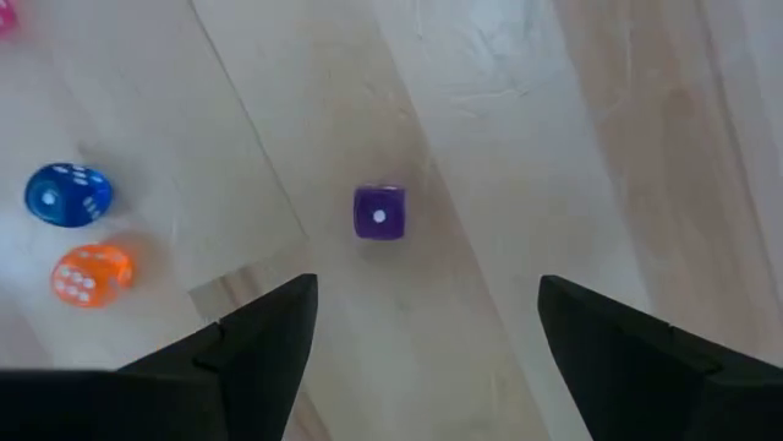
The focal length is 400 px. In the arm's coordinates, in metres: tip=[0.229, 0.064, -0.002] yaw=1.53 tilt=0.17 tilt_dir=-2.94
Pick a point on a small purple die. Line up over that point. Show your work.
Small purple die: pixel (378, 211)
Going straight down, the gripper lands at: (428, 275)
Error right in the image ≈ -0.014 m
Error up in the image ≈ 0.021 m
Image right, in the arm's axes = (cos(yaw), sin(yaw)) = (cos(1.53), sin(1.53)) = (0.041, 0.999)
Image up, in the arm's axes = (-sin(yaw), cos(yaw)) = (-0.999, 0.041)
Move = error right · image right + error up · image up = -0.014 · (0.041, 0.999) + 0.021 · (-0.999, 0.041) = (-0.022, -0.013) m
Goal = tip + move = (0.229, 0.064) + (-0.022, -0.013) = (0.207, 0.051) m
Length of the move = √((-0.022)² + (-0.013)²) = 0.026 m
Lined up before moving (within 0.02 m)? 0.026 ≥ 0.02, so no
